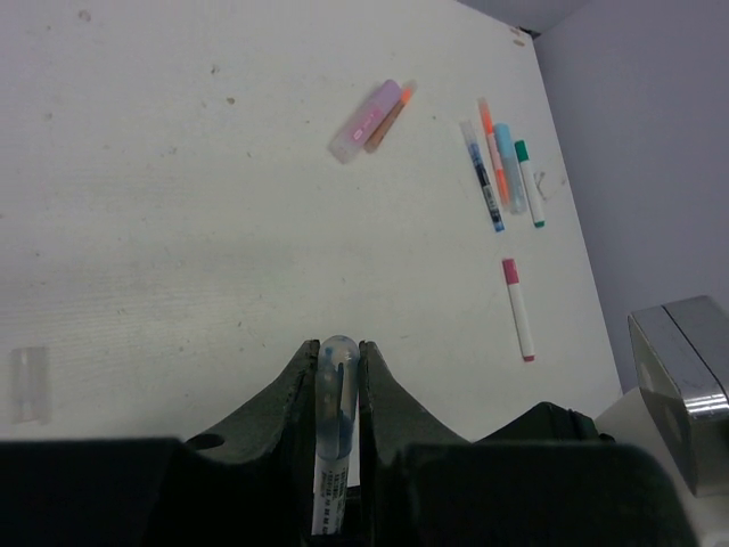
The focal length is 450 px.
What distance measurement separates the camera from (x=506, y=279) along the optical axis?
1.743ft

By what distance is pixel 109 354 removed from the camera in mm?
271

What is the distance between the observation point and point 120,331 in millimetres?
278

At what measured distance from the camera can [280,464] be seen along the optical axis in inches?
2.44

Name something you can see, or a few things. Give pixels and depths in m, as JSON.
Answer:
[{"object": "pink-purple pen", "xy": [367, 120], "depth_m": 0.428}]

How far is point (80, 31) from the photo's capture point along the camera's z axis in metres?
0.301

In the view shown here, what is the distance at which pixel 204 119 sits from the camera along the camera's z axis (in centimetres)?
34.2

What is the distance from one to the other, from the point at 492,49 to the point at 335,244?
0.429 metres

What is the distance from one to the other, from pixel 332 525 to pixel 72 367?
0.647 feet

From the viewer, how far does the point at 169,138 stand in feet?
1.057

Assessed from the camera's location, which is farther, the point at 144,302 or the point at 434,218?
the point at 434,218

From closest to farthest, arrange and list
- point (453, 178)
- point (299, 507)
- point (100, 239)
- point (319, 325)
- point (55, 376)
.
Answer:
point (299, 507) → point (55, 376) → point (100, 239) → point (319, 325) → point (453, 178)

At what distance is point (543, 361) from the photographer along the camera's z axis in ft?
1.780

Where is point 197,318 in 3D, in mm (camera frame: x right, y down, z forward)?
(-121, 29, 308)

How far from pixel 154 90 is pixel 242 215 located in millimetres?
109

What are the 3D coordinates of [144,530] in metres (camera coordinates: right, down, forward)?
(-0.016, 0.017, 0.030)

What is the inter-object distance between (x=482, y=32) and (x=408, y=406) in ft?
2.177

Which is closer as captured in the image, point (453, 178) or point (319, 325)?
point (319, 325)
